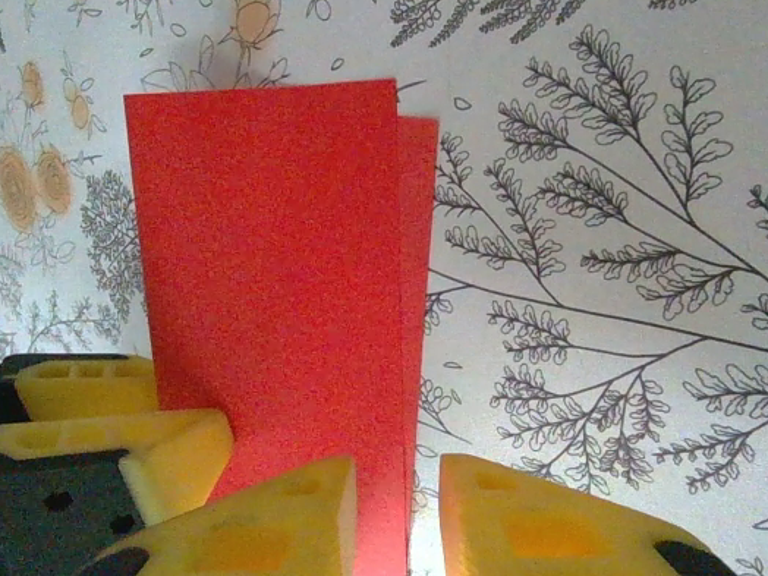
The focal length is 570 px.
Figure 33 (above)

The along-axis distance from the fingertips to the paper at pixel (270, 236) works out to 7.4 cm.
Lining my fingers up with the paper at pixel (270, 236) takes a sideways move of 3.3 cm to the left.
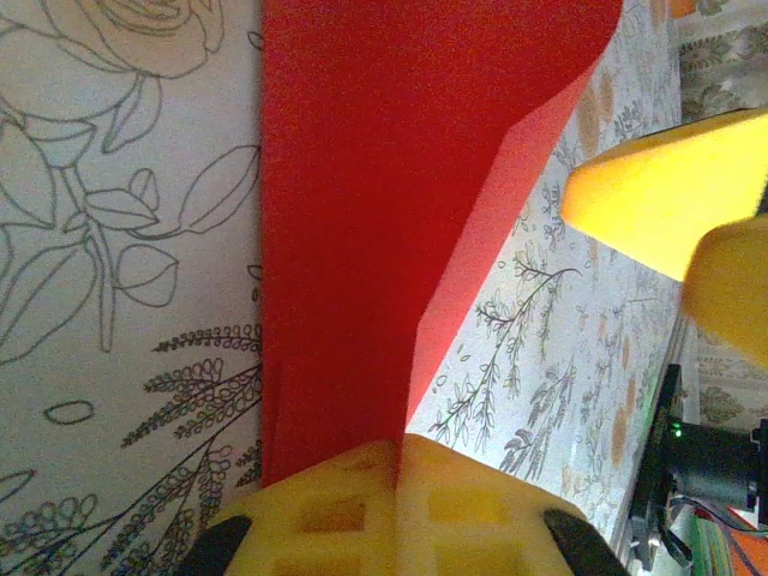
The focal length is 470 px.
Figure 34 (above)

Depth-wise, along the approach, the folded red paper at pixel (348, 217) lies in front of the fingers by 1.5 cm.
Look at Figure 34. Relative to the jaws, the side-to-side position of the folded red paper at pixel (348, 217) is 0.9 cm to the left.
